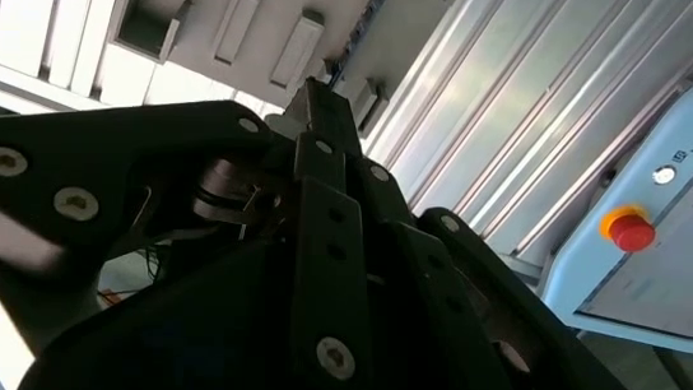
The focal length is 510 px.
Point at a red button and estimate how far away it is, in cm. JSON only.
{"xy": [632, 232], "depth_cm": 38.1}
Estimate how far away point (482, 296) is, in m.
0.113
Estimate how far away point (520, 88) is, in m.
0.379
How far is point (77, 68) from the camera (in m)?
0.381
